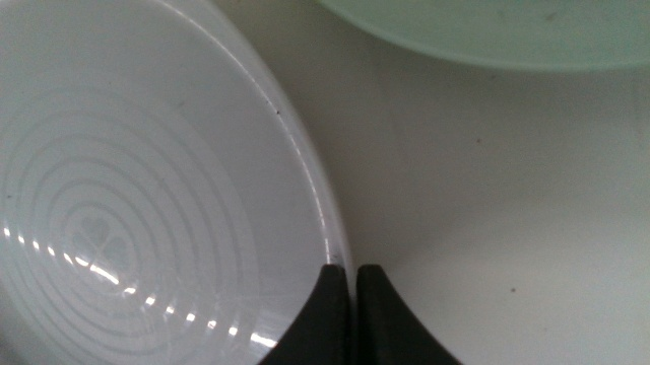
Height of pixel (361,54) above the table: 0.0 inches
